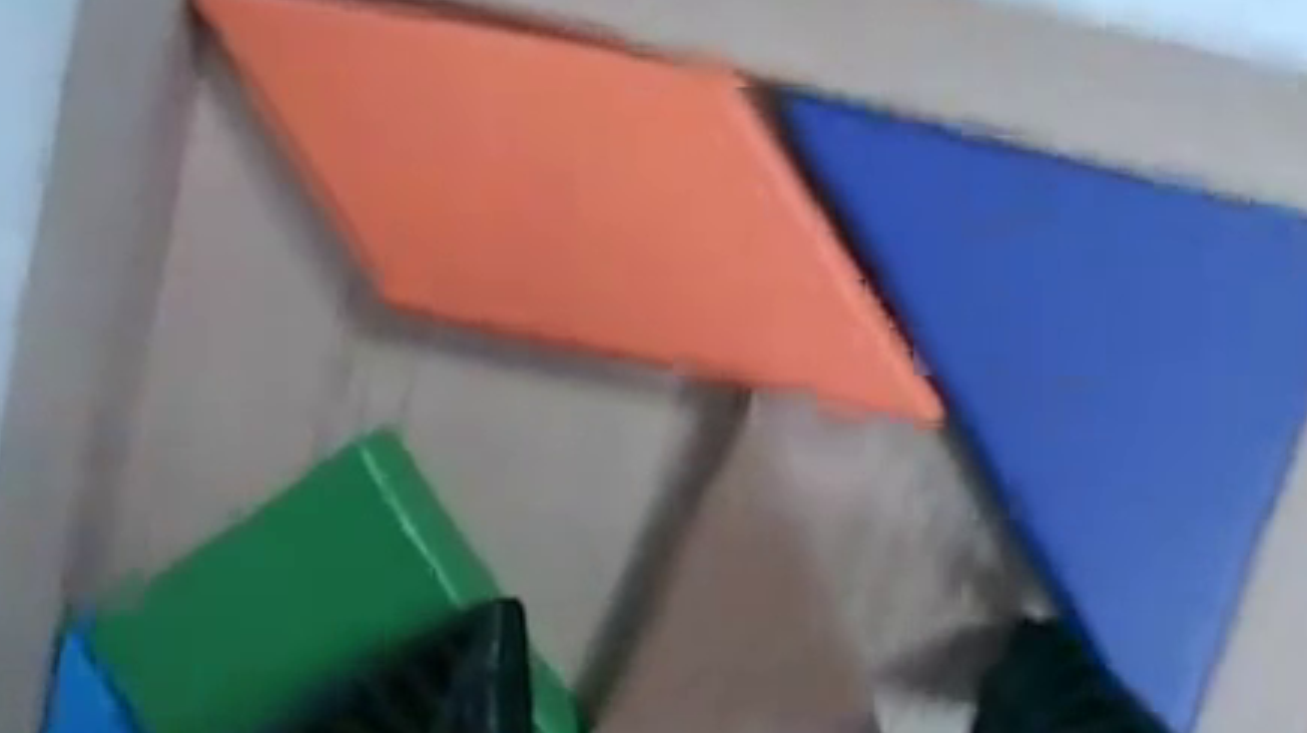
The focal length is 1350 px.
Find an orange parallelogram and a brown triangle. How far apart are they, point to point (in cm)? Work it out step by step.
Orange parallelogram: at (563, 199), depth ≈ 11.8 cm
Brown triangle: at (743, 608), depth ≈ 12.4 cm
Difference in the image plane ≈ 4.0 cm
Depth difference = 12.4 − 11.8 = 0.6 cm
Total distance = √(difference in the image plane² + depth difference²) = √(4.0² + 0.6²) = 4.0 cm
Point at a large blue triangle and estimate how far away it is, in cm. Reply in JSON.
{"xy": [1104, 380], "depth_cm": 11.4}
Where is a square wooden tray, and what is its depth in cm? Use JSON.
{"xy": [70, 304], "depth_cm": 13.0}
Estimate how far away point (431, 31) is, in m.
0.12
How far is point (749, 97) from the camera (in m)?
0.11
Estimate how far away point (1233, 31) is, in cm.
10.8
